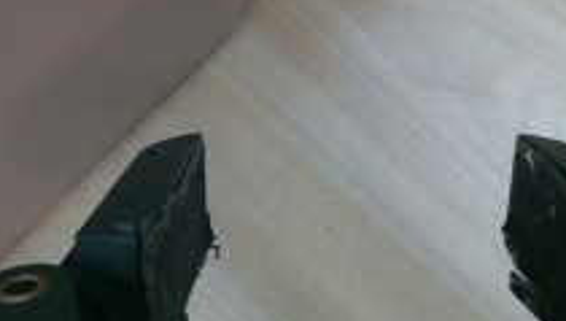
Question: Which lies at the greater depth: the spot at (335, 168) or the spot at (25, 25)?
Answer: The spot at (335, 168).

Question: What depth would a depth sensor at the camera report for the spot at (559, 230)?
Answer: ~8.6 cm.

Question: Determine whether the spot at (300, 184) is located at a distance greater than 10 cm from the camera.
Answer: Yep.

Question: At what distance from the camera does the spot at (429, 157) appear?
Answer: ~19.1 cm.

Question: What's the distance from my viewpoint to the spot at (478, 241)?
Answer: ~18.6 cm.

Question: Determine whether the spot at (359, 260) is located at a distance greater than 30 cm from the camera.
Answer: Nope.

